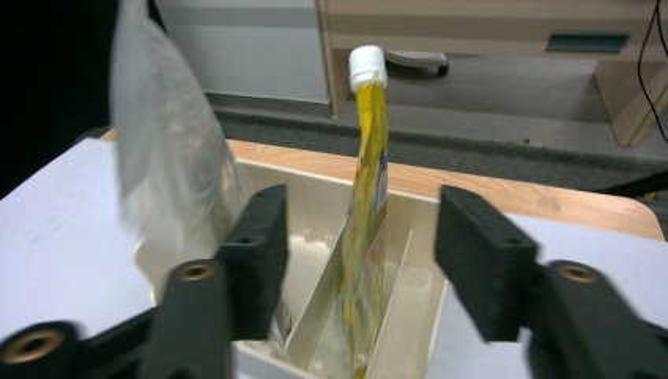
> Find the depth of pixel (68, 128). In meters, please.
~1.36m
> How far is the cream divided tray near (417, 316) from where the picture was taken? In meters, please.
~0.29m
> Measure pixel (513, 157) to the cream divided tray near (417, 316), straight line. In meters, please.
~1.17m
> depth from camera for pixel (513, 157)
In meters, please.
~1.28m
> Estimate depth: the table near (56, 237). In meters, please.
~0.41m
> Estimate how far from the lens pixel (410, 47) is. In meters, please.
~1.29m
